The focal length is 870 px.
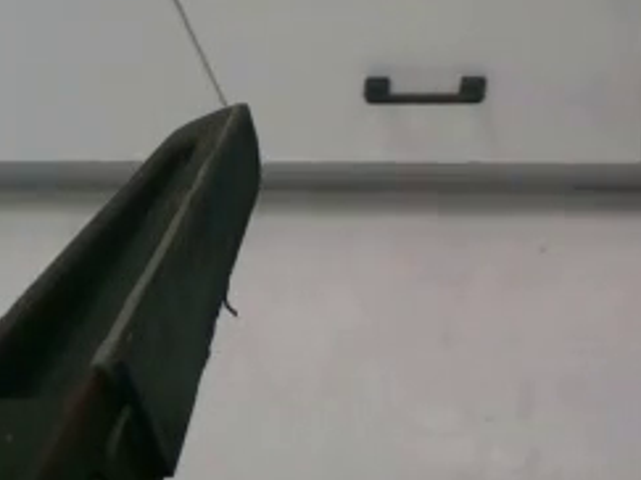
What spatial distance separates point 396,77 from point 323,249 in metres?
0.24

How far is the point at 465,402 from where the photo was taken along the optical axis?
2.525 feet

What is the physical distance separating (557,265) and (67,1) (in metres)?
0.48

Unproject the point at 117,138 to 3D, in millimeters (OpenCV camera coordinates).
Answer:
(-181, -96, 850)

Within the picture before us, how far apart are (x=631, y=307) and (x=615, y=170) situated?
0.436 feet

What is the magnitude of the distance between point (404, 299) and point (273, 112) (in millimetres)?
219

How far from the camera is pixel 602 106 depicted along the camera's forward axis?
69.0 cm

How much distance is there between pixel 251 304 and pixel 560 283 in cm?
30.1

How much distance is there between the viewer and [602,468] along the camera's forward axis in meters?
0.71

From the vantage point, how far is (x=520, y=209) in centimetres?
86.2

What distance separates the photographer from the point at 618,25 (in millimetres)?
615

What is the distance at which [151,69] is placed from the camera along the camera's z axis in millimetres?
761

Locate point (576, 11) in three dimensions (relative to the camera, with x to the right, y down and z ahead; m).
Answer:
(0.191, -0.172, 0.615)

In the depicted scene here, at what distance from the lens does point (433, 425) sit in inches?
30.22

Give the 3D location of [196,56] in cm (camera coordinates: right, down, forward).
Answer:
(-9.8, -15.2, 73.8)

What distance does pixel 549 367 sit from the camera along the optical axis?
76.6 centimetres

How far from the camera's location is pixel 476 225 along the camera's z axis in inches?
34.08

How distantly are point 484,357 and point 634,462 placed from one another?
16.4 cm
